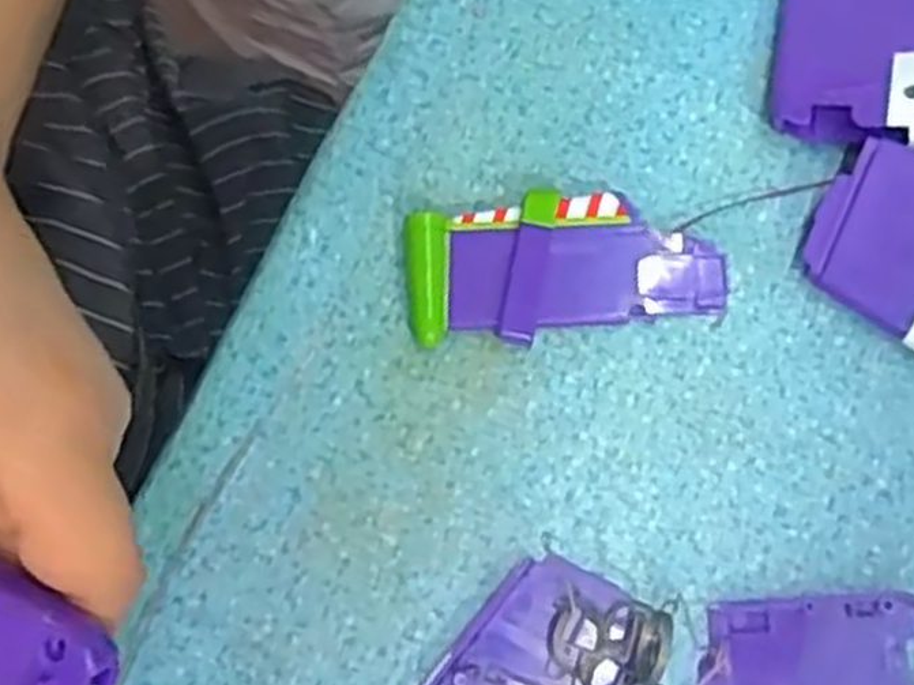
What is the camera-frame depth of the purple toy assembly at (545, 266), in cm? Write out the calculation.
Opposite edges: (405, 306), (723, 256)
Actual span parallel to the image plane ≈ 9.2 cm
Apparent span = √((723 - 405)² + (306 - 256)²) = 322 px
Focal length ≈ 1080 px
Depth = focal length · actual span / apparent span = 1080 · 9.2 / 322 = 30.9 cm
